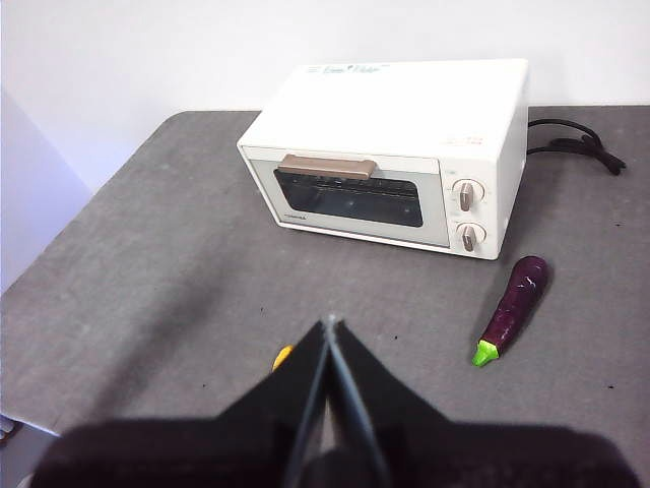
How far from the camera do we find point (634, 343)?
533 millimetres

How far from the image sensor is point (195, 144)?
106.6cm

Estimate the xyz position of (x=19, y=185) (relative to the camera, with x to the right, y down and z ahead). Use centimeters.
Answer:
(-99.5, -18.1, 146.0)

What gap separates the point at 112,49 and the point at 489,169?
1005 mm

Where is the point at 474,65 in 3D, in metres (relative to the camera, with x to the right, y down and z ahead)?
(0.193, -0.241, 0.626)

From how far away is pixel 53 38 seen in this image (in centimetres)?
114.8

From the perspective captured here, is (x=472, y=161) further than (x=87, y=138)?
No

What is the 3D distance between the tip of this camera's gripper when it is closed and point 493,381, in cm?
47.2

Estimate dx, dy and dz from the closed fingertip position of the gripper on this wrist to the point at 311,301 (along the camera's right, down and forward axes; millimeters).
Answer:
(-33, 63, 554)

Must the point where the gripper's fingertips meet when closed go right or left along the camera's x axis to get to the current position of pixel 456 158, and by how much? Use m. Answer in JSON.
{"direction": "right", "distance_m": 0.139}

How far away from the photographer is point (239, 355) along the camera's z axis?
25.80 inches

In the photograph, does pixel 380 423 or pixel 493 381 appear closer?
pixel 380 423

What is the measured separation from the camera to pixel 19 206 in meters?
1.472

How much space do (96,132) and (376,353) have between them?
3.947 feet

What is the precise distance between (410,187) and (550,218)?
0.806 ft

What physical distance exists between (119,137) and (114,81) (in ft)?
0.702

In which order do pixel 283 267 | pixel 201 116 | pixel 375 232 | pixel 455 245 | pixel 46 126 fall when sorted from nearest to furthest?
pixel 455 245 → pixel 375 232 → pixel 283 267 → pixel 201 116 → pixel 46 126

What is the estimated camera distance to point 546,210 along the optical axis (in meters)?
0.691

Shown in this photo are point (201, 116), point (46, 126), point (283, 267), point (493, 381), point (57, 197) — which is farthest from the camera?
point (57, 197)

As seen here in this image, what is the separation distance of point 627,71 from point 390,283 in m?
0.534

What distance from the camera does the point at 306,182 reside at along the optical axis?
2.188 ft

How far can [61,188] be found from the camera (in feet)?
5.185

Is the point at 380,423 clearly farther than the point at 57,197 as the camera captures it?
No

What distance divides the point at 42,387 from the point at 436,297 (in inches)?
23.97

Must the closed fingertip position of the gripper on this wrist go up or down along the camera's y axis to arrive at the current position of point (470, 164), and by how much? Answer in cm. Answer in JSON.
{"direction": "up", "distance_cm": 11.4}

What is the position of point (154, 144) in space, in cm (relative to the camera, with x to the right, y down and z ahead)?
(-43.1, -23.6, 111.1)

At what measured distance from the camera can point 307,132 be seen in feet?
2.038
